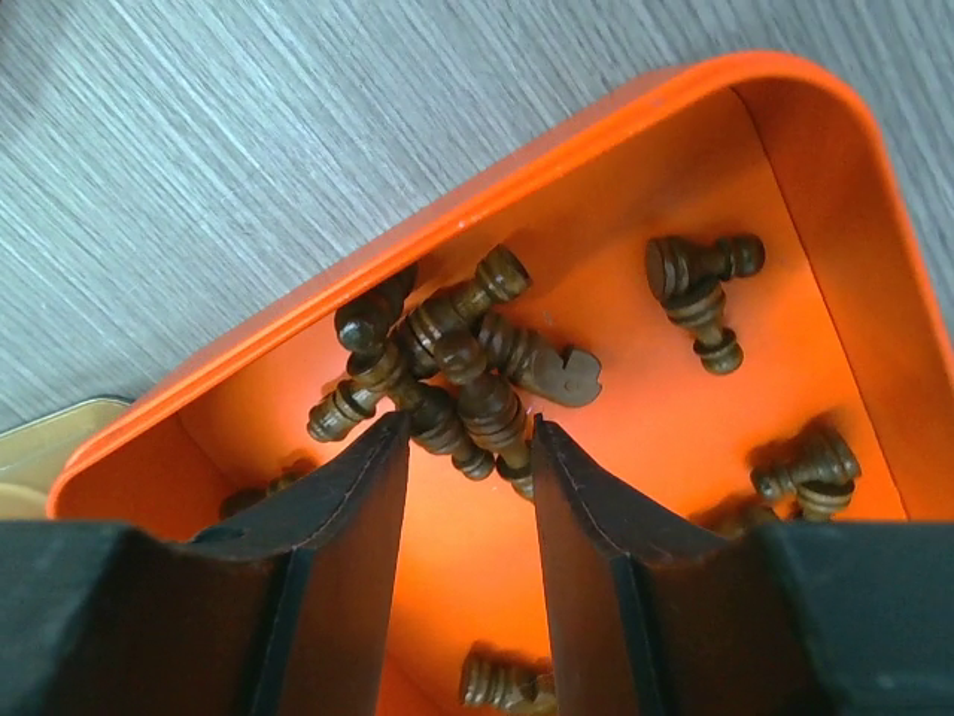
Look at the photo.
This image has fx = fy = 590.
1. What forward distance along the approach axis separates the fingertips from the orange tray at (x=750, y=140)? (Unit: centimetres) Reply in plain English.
Projected onto the approach axis, the distance from the fingertips to the orange tray comes to 4.9 cm.
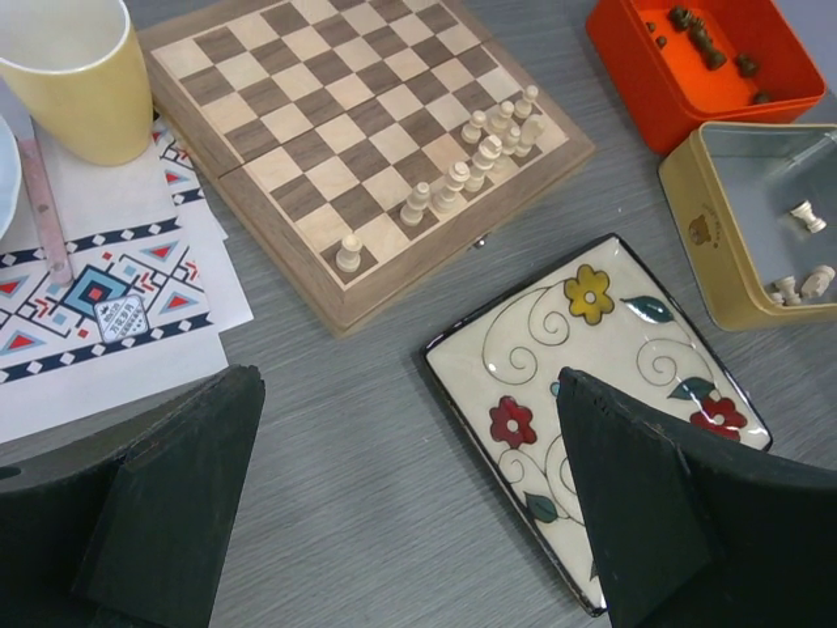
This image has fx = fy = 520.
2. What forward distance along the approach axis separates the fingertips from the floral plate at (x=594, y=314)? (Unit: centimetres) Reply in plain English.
Projected onto the approach axis, the distance from the fingertips to the floral plate at (x=594, y=314) comes to 18.2 cm.
